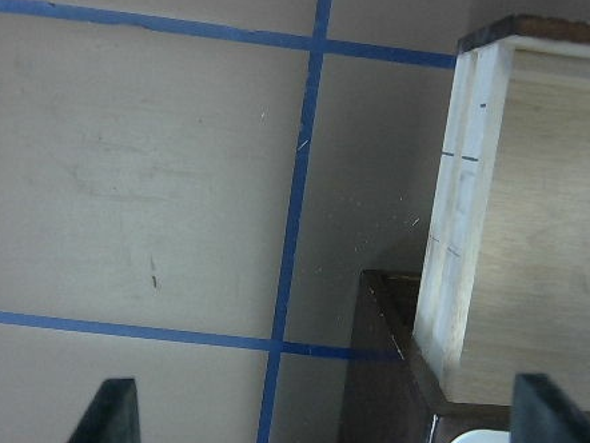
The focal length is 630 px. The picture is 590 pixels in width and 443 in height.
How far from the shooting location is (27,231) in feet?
1.548

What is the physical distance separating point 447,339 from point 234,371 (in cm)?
23.5

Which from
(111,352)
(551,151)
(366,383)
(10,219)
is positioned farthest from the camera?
(111,352)

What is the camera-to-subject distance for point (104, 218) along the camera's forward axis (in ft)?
1.549

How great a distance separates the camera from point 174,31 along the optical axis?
1.448 ft

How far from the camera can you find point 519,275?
0.363m

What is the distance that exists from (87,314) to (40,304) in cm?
3.7

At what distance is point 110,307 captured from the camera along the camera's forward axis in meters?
0.490

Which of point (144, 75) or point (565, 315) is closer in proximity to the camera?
point (565, 315)

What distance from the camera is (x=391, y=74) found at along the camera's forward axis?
1.494 ft

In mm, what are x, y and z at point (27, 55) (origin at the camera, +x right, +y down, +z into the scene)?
(-190, -118, 441)

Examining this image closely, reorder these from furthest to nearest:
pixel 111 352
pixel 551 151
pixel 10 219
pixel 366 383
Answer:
pixel 111 352 → pixel 10 219 → pixel 366 383 → pixel 551 151

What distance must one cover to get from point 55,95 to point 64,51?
32mm

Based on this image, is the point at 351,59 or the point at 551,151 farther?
the point at 351,59

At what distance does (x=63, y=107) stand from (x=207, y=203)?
0.410 ft

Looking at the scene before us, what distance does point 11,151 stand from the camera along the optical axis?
457mm

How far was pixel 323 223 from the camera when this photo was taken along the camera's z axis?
0.480m

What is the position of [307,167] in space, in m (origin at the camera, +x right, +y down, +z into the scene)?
(0.009, -0.040, 0.469)

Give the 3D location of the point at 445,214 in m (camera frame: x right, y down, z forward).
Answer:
(0.081, -0.004, 0.340)

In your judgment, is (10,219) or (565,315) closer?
(565,315)

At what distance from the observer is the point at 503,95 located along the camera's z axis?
29.5cm

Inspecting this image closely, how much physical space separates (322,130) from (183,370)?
22.3 cm

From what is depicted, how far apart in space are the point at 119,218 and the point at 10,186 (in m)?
0.084
